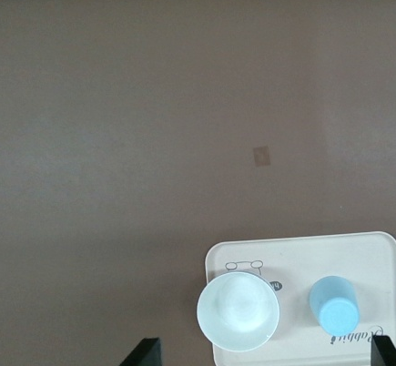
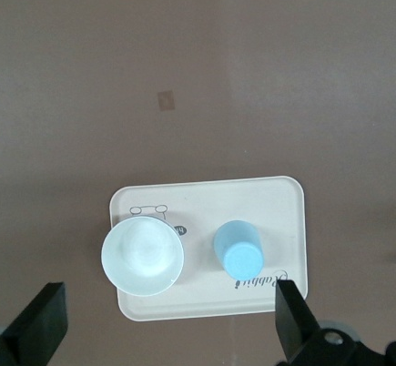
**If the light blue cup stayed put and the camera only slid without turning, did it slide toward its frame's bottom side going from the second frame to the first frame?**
no

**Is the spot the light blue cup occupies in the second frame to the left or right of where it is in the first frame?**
left

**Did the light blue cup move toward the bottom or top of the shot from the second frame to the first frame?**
bottom

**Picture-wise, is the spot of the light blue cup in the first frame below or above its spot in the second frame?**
below

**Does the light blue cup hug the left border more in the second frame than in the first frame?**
yes

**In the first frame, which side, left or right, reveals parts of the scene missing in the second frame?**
left

